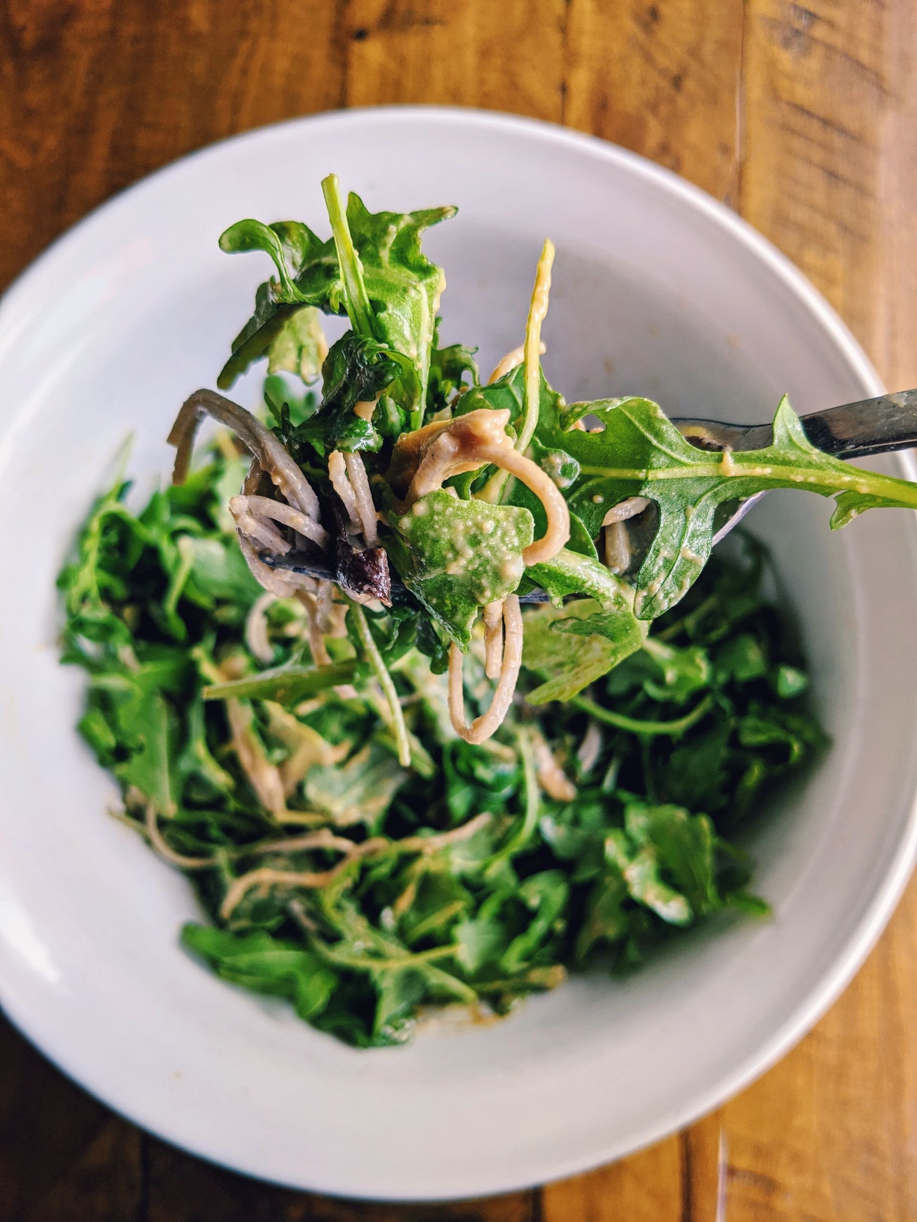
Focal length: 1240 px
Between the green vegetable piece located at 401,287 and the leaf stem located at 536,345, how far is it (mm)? 26
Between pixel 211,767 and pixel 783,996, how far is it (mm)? 146
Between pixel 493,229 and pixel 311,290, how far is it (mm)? 92
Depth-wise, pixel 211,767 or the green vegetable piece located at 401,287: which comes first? green vegetable piece located at 401,287
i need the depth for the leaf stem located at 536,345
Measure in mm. 210
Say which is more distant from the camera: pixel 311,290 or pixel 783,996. pixel 783,996
